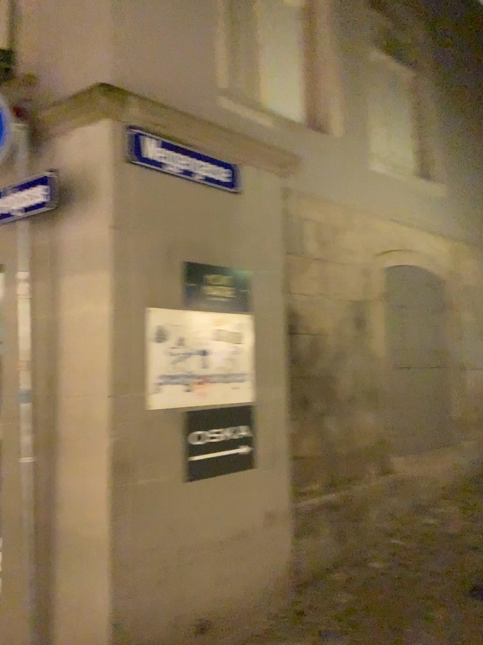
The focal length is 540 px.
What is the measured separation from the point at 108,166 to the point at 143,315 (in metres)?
0.83

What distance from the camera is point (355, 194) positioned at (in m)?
4.55

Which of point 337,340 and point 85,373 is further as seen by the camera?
point 337,340

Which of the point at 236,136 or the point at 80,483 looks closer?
the point at 80,483

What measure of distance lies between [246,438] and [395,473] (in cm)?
183

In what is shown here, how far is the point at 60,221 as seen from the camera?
126 inches

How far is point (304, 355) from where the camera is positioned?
12.8 ft

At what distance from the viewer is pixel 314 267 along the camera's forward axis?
13.4 ft

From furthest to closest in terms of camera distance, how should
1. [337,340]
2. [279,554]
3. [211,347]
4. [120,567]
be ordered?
[337,340] → [279,554] → [211,347] → [120,567]

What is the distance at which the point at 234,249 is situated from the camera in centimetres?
345

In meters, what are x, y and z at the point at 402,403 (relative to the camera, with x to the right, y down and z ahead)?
(1.43, 0.77, 4.73)

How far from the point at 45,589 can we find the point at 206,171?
8.83 feet

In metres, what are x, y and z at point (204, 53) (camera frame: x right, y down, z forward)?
(-0.24, -1.71, 3.50)

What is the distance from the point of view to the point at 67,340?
3102 millimetres

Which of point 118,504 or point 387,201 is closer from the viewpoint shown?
point 118,504

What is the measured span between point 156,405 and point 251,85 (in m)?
2.55

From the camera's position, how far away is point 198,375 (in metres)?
3.17

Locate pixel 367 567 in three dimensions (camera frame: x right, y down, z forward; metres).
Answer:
(0.90, 1.78, 3.82)

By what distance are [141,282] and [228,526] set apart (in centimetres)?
154

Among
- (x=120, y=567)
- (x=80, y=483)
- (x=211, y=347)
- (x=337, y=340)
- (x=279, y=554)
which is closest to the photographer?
(x=120, y=567)

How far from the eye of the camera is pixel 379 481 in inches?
174

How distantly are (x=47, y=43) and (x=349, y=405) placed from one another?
3380mm

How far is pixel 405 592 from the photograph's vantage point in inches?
138
